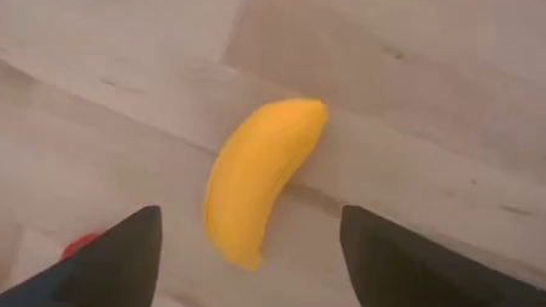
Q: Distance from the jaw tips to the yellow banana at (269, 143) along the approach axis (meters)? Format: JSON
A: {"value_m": 0.080}
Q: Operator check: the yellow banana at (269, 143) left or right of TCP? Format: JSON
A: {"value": "right"}
